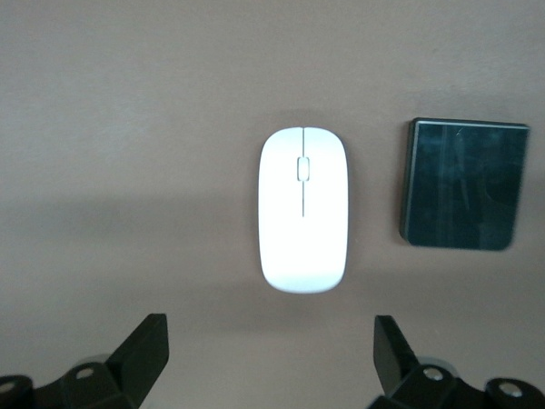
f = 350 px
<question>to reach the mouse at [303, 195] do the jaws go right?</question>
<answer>Yes.</answer>
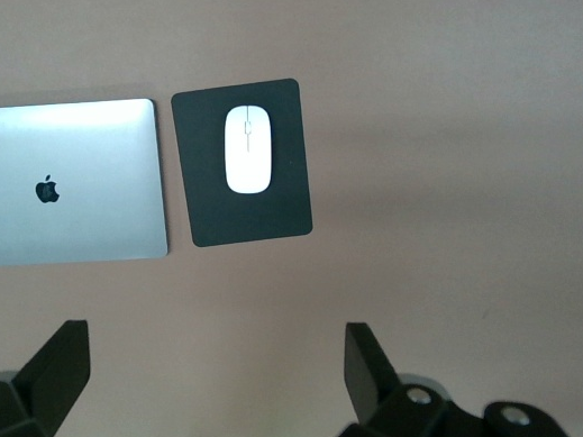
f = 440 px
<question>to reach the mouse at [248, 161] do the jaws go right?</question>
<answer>Yes.</answer>
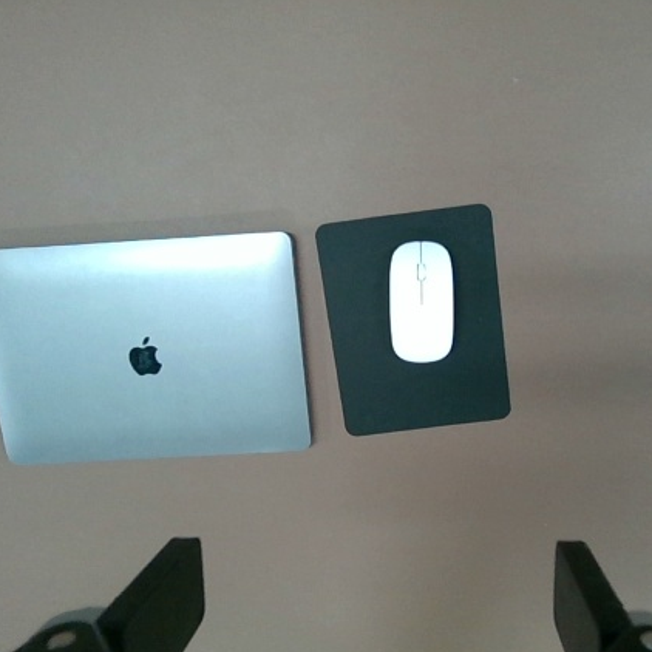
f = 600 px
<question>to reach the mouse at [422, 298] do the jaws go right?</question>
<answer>Yes.</answer>
